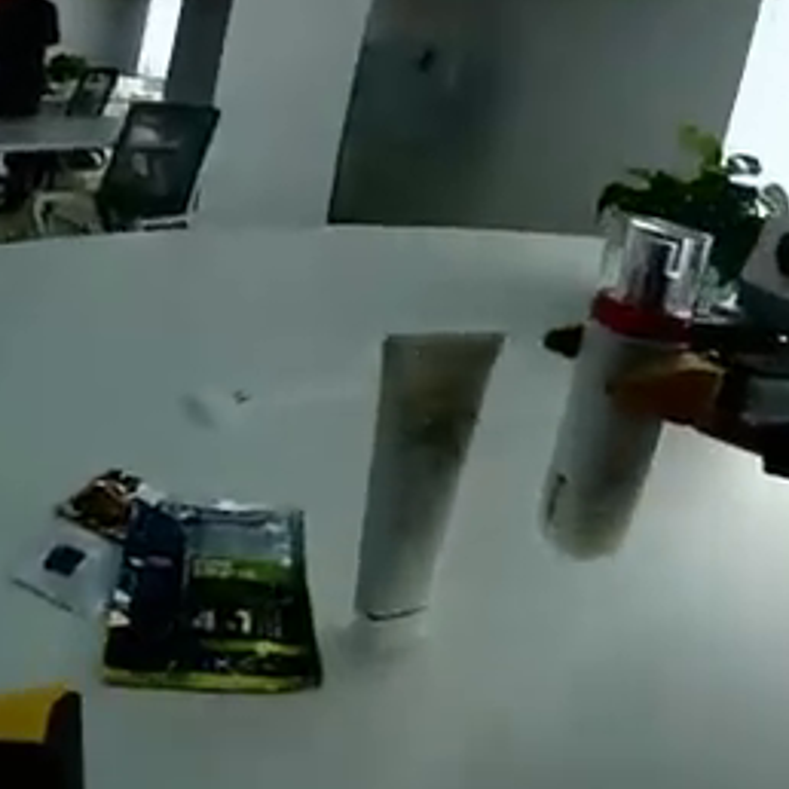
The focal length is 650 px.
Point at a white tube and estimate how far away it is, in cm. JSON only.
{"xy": [420, 469], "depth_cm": 28.5}
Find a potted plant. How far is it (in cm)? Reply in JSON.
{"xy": [686, 188], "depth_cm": 102.9}
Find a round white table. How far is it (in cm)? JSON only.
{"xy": [711, 720], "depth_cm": 33.7}
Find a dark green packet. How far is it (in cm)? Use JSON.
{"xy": [212, 591], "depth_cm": 33.9}
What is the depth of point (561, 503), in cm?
30.4
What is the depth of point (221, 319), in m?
0.693
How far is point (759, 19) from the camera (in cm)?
209.5
